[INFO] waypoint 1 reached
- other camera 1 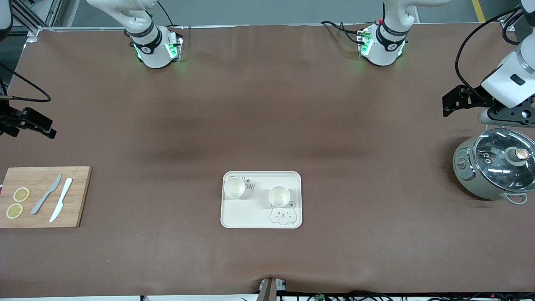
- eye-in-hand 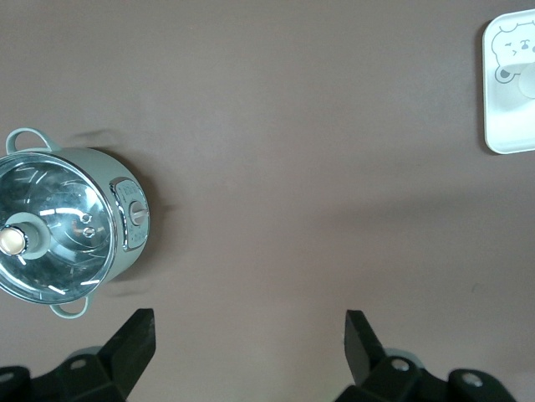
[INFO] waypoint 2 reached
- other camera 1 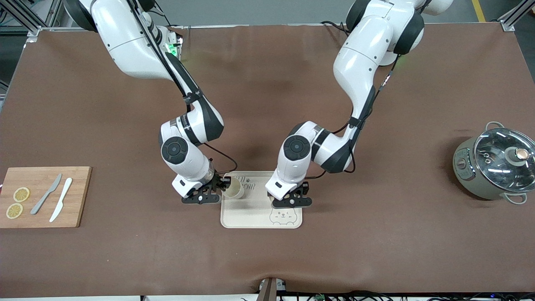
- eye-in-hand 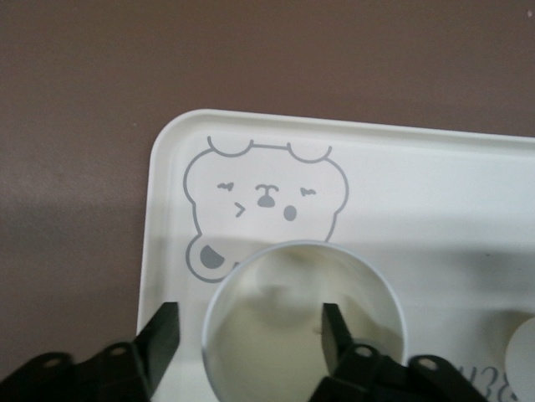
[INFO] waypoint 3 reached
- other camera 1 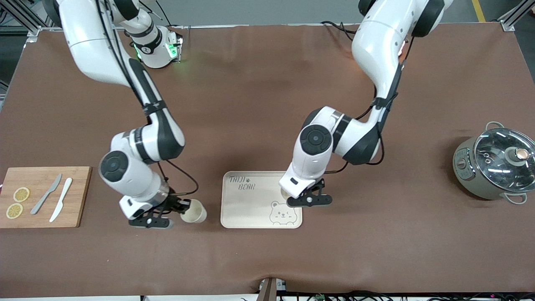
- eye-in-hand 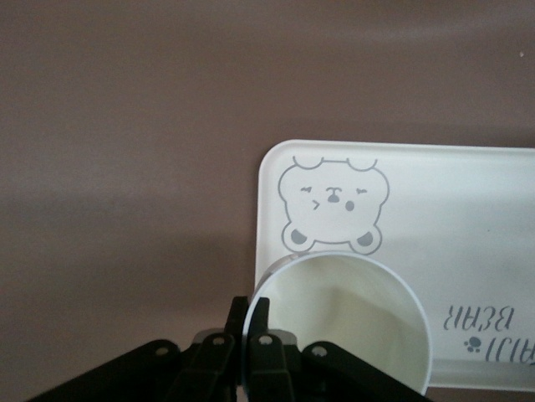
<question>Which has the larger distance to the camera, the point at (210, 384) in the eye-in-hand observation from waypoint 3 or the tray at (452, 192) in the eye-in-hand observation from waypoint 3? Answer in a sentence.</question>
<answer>My answer is the tray at (452, 192) in the eye-in-hand observation from waypoint 3.</answer>
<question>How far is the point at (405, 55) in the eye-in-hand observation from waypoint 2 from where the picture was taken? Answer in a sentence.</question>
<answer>The camera is 214 millimetres from the point at (405, 55) in the eye-in-hand observation from waypoint 2.</answer>
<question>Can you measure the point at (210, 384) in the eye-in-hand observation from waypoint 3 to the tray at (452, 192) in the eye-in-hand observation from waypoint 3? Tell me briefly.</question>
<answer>287 millimetres or so.</answer>
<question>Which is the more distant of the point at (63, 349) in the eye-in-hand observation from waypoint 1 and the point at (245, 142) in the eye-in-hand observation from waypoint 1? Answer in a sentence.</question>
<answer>I'd go with the point at (63, 349) in the eye-in-hand observation from waypoint 1.</answer>
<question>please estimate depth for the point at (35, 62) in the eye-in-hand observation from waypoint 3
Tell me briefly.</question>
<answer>Roughly 303 millimetres from the viewpoint.</answer>
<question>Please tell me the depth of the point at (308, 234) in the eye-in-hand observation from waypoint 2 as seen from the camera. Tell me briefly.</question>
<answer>Roughly 203 millimetres.</answer>
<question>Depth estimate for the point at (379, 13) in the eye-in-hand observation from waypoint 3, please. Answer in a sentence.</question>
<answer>The depth is 300 millimetres.</answer>
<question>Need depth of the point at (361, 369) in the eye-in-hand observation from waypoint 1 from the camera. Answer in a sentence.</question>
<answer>It's roughly 124 millimetres from the lens.</answer>
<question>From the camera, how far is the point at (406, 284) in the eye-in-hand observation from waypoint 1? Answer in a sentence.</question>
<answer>The depth is 611 millimetres.</answer>
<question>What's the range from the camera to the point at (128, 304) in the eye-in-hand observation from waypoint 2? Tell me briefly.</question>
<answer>Roughly 198 millimetres.</answer>
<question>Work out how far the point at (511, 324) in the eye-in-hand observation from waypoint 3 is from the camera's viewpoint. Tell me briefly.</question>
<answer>Around 302 millimetres.</answer>
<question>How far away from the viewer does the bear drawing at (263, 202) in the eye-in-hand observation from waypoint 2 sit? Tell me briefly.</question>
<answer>202 millimetres from the camera.</answer>
